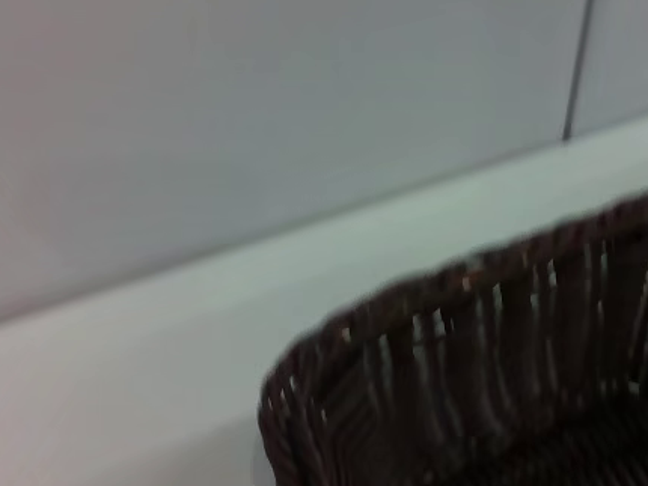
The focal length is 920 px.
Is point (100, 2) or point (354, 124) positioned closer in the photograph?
point (100, 2)

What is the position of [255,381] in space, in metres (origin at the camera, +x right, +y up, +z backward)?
(-0.033, -0.067, -0.444)

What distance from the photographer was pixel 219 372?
0.45 m

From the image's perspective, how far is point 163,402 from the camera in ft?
1.45

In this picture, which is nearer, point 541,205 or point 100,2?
point 100,2

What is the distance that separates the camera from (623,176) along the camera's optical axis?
1.720 feet

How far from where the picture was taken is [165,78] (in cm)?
40.6

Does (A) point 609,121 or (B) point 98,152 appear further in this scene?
(A) point 609,121

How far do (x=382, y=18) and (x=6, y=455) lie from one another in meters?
0.26

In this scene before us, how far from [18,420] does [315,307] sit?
5.91 inches

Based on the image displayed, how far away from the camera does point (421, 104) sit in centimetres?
48.1

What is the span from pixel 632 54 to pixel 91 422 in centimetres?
35.0

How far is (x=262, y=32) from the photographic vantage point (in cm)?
41.0

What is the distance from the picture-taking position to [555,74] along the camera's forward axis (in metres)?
0.50

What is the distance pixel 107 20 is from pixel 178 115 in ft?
0.21

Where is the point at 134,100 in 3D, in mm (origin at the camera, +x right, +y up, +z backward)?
(-83, 63, -406)

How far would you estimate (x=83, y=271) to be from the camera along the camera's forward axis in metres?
0.47

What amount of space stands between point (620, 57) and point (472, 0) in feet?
0.39

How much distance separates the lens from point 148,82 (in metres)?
0.40

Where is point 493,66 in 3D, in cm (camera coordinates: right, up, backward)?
(9.0, 9.4, -48.1)

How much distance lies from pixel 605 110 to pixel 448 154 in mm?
104
